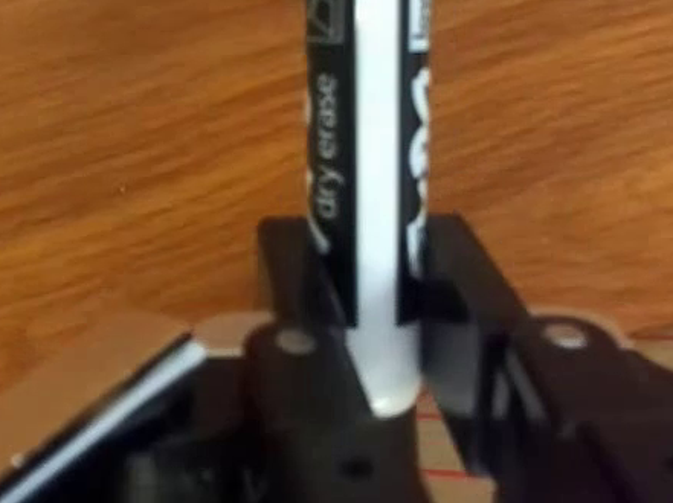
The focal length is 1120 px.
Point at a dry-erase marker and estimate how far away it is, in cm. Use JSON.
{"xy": [373, 64], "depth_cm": 14.9}
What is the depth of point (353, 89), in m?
0.151
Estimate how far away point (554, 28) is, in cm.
26.1
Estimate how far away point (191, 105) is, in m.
0.270
